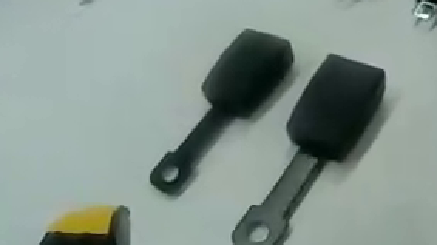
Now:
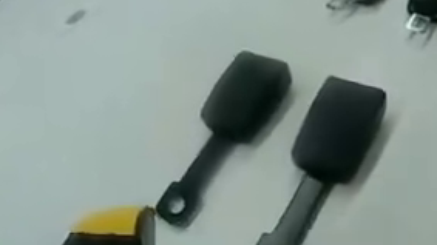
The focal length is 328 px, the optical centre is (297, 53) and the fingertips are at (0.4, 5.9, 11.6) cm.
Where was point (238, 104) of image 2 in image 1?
[239, 79]
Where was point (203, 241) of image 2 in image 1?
[192, 210]
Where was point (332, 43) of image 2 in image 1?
[338, 27]
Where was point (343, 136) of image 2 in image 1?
[340, 113]
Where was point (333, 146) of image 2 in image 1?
[329, 123]
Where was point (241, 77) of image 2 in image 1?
[243, 54]
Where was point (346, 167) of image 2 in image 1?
[341, 144]
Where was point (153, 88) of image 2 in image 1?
[159, 64]
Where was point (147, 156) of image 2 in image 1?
[148, 127]
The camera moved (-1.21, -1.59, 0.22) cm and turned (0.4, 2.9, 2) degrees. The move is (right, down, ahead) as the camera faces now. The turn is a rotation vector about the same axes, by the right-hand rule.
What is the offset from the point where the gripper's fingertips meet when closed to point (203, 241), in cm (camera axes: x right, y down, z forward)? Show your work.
Match in image 1: (192, 210)
Lens distortion: too large to triangulate
Depth ≈ 18.3 cm
Right of the camera ≈ -6.2 cm
Down from the camera ≈ 12.3 cm
From the fingertips = (right, down, depth) − fingertips = (-6.2, 12.3, 18.3) − (0.4, 5.9, 11.6) = (-6.6, 6.4, 6.7) cm
Between the fingers? no
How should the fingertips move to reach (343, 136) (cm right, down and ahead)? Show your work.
Match in image 1: (340, 113)
Lens distortion: too large to triangulate
Depth ≈ 21.5 cm
Right of the camera ≈ 3.1 cm
Down from the camera ≈ 5.6 cm
From the fingertips = (right, down, depth) − fingertips = (3.1, 5.6, 21.5) − (0.4, 5.9, 11.6) = (2.7, -0.3, 9.9) cm
Between the fingers? no
